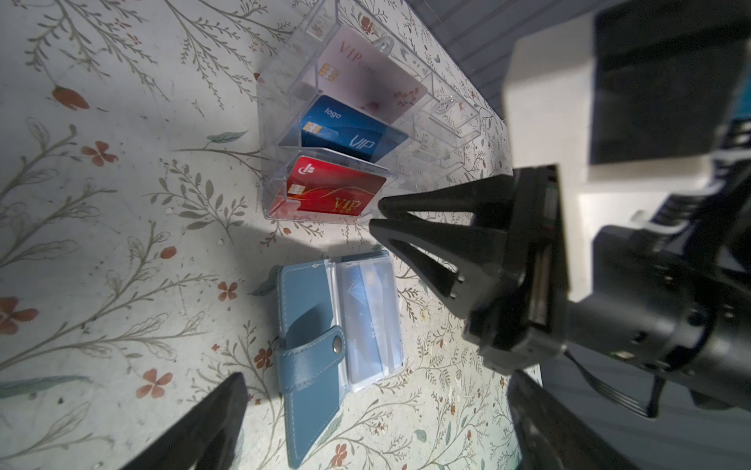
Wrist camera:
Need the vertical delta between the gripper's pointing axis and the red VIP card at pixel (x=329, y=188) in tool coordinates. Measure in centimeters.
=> up by 2.6cm
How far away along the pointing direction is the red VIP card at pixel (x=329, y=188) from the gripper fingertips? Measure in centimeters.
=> roughly 13.7cm
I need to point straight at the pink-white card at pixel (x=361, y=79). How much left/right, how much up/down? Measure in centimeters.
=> left by 0.7cm, up by 9.6cm
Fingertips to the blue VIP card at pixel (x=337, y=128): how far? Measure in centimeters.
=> roughly 14.8cm
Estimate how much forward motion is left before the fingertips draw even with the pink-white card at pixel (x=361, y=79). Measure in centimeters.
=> roughly 14.0cm
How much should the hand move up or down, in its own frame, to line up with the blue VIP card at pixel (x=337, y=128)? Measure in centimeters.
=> up by 6.8cm
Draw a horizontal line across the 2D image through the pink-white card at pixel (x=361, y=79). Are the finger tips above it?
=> no
